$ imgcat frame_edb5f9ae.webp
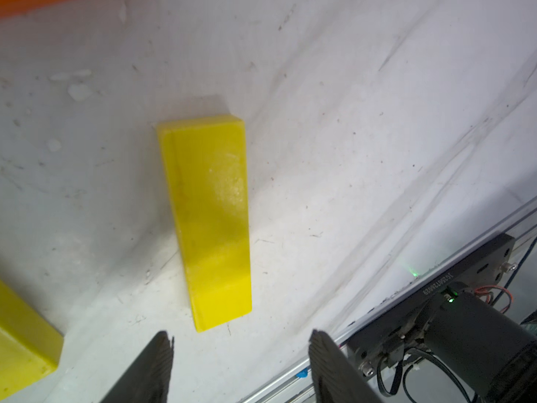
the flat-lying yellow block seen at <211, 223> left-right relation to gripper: left
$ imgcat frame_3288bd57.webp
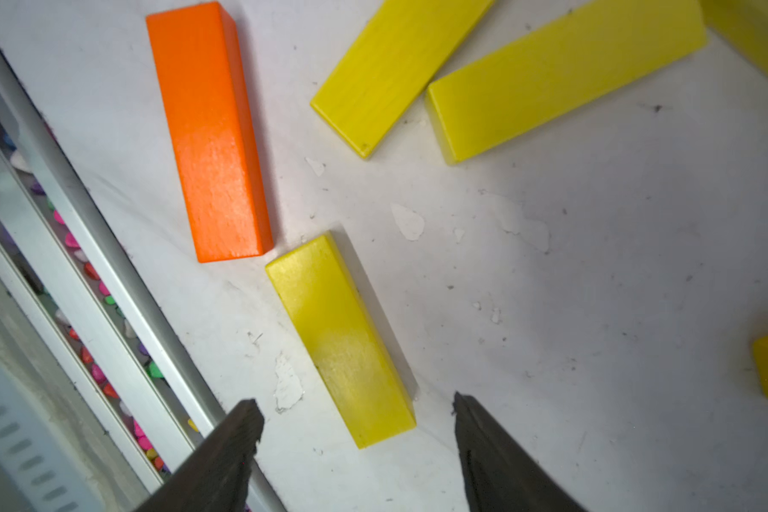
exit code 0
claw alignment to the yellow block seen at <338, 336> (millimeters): left by 7, then up by 2
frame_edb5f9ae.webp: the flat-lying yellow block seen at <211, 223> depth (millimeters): 98
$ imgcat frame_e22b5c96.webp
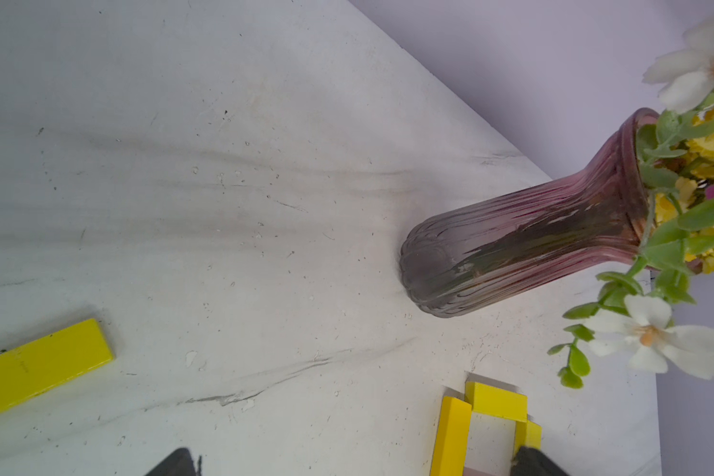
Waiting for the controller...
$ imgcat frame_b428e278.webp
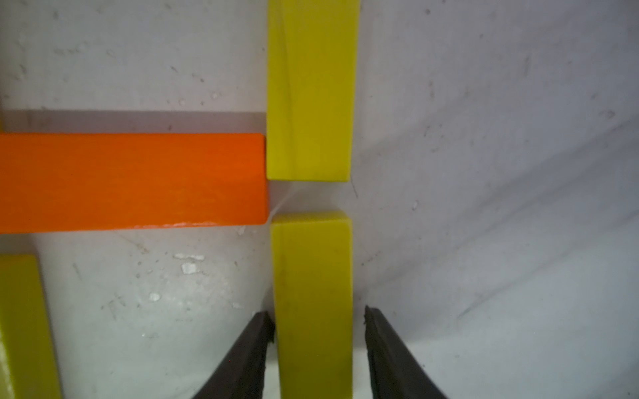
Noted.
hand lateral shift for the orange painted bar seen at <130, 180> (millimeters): left by 58
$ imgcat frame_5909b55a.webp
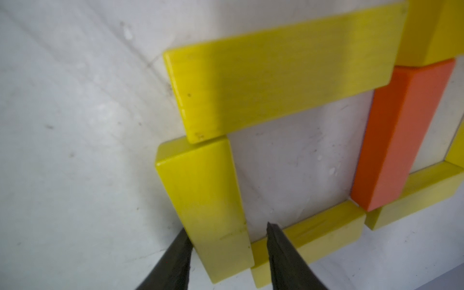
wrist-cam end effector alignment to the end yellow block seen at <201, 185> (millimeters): left by 12, then up by 44
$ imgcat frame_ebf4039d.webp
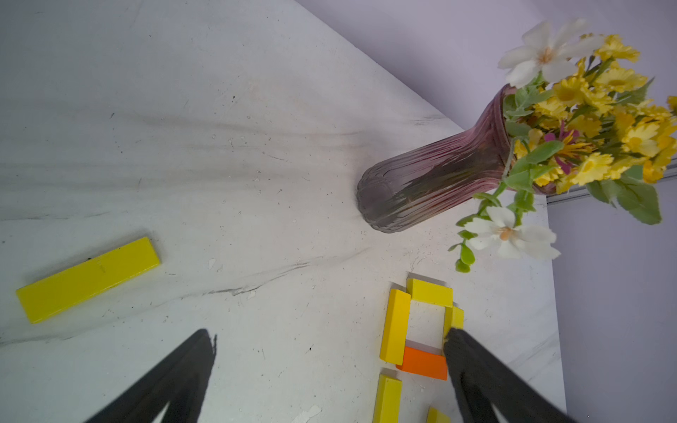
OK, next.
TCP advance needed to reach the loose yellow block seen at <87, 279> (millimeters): 98
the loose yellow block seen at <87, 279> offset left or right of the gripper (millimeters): left by 217
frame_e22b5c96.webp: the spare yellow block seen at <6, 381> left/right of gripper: left
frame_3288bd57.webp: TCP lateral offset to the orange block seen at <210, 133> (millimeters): left by 58
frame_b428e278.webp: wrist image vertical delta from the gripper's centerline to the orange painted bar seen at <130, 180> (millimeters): up by 61
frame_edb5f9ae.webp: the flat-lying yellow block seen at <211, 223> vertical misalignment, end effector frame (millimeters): up by 38
